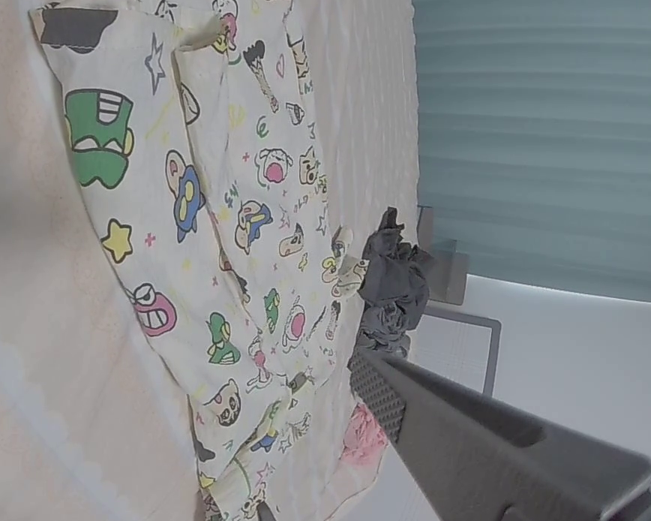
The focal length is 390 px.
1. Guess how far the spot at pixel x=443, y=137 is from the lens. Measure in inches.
Depth: 69.3 in.
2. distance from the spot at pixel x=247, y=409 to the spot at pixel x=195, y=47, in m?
Best guess: 0.313 m.
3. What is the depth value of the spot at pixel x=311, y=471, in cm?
Maybe 84.6 cm.
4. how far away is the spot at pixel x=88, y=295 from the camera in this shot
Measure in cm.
The depth is 17.6 cm.
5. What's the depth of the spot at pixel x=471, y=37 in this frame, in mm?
That's 1405 mm.
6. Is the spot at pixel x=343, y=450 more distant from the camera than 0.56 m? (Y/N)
Y
